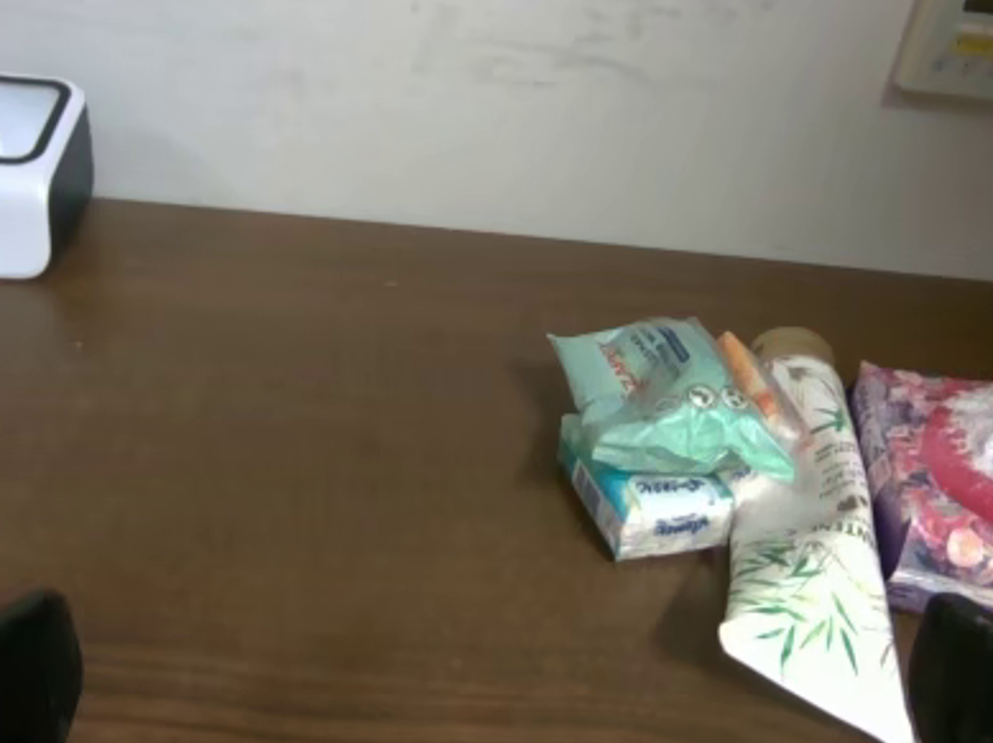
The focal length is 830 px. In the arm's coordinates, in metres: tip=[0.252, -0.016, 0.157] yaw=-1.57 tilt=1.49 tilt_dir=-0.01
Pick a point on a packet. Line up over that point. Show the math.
Packet: pixel (672, 422)
Where the gripper would land: below the picture
Error right in the picture ≈ 0.087 m
Error up in the picture ≈ 0.211 m
Picture right, in the arm's axes = (cos(yaw), sin(yaw)) = (cos(-1.57), sin(-1.57)) = (0.001, -1.000)
Picture up, in the arm's axes = (-sin(yaw), cos(yaw)) = (1.000, 0.001)
Move = error right · picture right + error up · picture up = 0.087 · (0.001, -1.000) + 0.211 · (1.000, 0.001) = (0.211, -0.087) m
New position = tip + move = (0.252, -0.016) + (0.211, -0.087) = (0.463, -0.103) m
Distance to move = √(0.211² + (-0.087)²) = 0.228 m
Lined up before the move (within 0.02 m)? 0.228 ≥ 0.02, so no
